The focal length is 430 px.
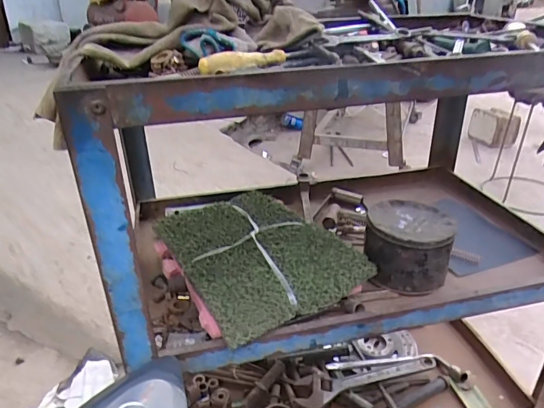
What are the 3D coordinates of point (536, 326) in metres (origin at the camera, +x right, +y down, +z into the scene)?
(0.691, 0.320, 1.135)

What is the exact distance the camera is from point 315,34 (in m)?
0.532

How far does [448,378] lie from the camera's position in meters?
0.857

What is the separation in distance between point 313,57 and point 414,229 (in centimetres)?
28.4

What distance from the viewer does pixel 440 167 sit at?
971mm

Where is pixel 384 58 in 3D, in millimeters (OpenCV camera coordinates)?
(150, -193, 579)

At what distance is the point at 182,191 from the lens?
164.5cm

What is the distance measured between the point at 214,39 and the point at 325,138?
1.576 meters

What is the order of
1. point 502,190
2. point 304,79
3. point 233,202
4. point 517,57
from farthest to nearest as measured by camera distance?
point 502,190 → point 233,202 → point 517,57 → point 304,79

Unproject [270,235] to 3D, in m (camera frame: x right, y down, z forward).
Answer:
(-0.002, 0.048, 0.667)

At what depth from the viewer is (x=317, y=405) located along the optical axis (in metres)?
0.778

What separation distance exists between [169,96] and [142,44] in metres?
0.226

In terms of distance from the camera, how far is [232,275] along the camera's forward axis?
56.9 cm

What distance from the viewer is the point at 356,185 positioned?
3.064ft

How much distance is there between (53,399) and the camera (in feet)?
3.070

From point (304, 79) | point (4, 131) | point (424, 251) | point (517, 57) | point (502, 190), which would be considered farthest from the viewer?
point (502, 190)

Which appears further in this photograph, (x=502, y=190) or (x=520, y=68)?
(x=502, y=190)

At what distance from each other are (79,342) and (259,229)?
2.132ft

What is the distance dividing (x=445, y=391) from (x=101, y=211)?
2.460ft

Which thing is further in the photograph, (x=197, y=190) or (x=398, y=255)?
(x=197, y=190)

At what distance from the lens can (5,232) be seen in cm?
124.7

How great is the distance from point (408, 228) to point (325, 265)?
5.54 inches

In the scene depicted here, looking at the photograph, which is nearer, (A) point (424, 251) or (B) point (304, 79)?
(B) point (304, 79)
